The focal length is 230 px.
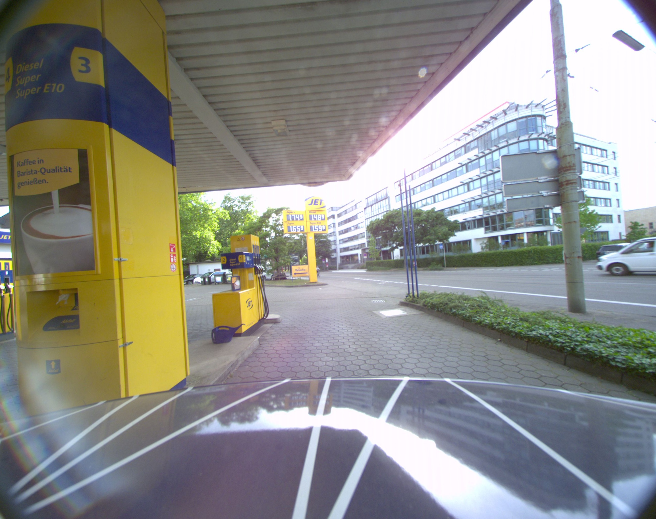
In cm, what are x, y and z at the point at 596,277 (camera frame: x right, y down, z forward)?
(1552, 89, 1339)

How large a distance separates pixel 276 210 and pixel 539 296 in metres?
23.5

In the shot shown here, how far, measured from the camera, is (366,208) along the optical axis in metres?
65.0

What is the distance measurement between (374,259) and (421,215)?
20228 mm

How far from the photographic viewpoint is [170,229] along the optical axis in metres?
2.67

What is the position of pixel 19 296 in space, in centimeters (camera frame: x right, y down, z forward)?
(-235, 26, 175)

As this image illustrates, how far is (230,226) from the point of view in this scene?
5690 centimetres

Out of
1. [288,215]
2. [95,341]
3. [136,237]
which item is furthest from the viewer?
[288,215]

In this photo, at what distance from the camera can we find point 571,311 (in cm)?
603

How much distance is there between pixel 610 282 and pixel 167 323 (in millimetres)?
17949

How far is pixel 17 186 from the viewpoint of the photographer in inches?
68.3

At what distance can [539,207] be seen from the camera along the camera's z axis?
6267 millimetres

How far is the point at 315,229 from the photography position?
21092 millimetres

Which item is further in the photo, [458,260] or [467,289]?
[458,260]

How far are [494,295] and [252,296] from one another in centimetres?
1052

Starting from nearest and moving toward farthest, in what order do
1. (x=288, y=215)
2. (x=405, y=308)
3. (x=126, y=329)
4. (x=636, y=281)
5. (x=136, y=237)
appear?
(x=126, y=329), (x=136, y=237), (x=405, y=308), (x=636, y=281), (x=288, y=215)

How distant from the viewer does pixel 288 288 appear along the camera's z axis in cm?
1900

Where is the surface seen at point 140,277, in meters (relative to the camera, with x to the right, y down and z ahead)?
(-1.83, 0.15, 2.23)

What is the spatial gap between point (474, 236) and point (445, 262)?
898 cm

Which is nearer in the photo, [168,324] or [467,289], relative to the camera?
[168,324]

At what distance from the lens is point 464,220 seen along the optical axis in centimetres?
3831

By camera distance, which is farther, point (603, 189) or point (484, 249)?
point (603, 189)

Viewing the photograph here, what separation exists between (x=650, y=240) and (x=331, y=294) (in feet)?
162
